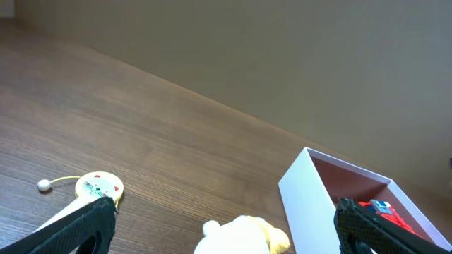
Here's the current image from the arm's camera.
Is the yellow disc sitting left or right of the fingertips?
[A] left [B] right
[A]
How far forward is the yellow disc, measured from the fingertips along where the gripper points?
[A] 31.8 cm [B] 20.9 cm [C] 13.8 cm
[C]
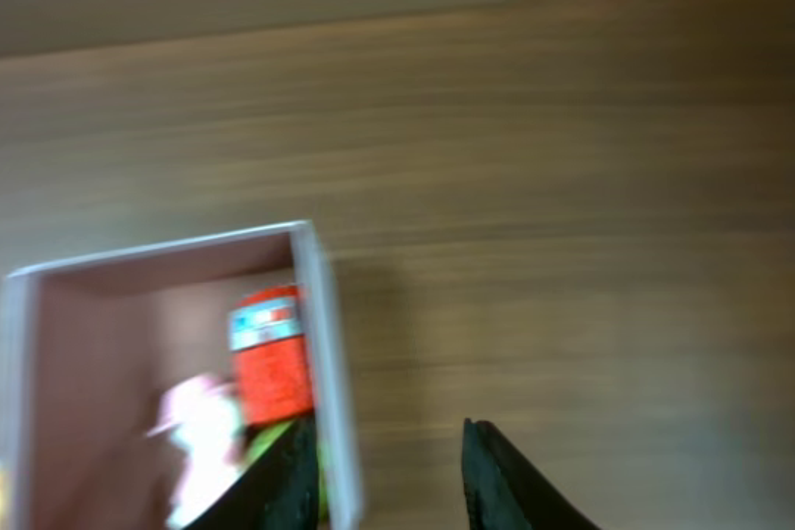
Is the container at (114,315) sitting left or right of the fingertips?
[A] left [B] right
[A]
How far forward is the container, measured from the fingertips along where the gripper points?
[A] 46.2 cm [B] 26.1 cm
[B]
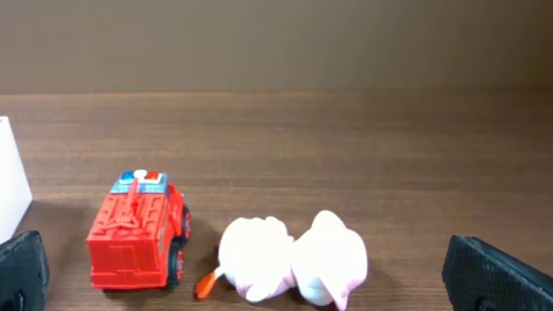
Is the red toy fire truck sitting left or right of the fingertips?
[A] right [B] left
[B]
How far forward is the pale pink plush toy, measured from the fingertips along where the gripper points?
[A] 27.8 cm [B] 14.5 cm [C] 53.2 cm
[B]
